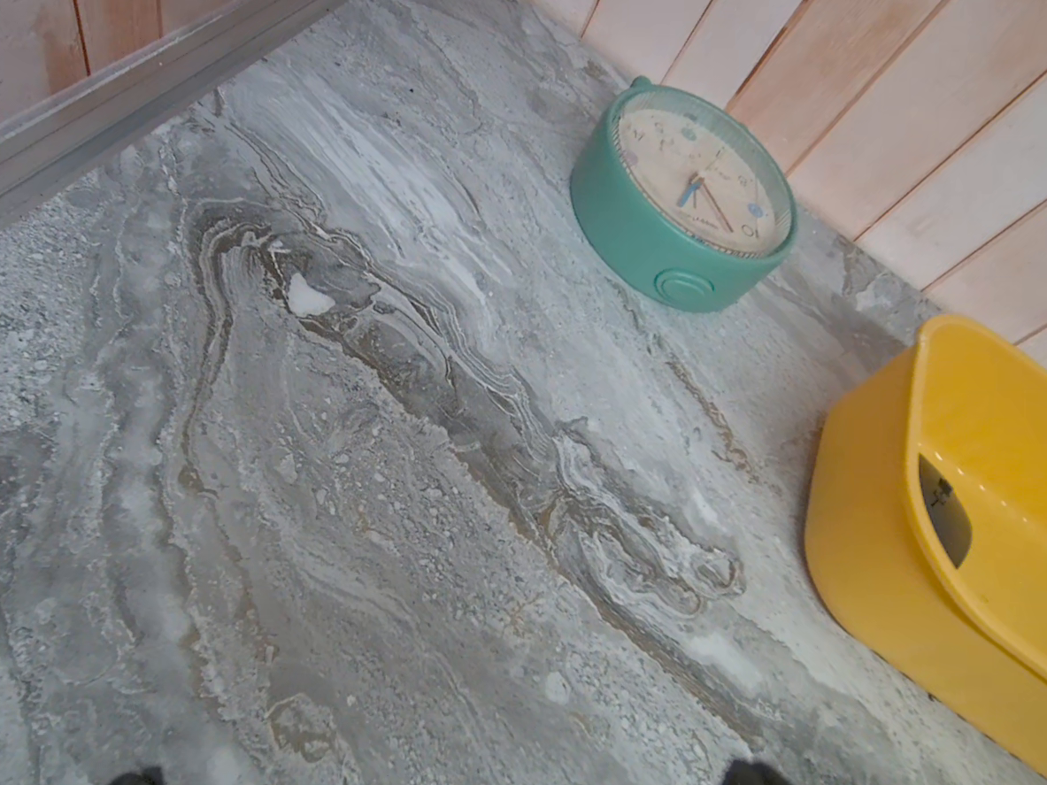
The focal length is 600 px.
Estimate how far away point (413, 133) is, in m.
0.318
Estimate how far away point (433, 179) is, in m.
0.308
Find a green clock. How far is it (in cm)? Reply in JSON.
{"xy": [679, 186], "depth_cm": 32.1}
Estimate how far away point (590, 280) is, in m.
0.313
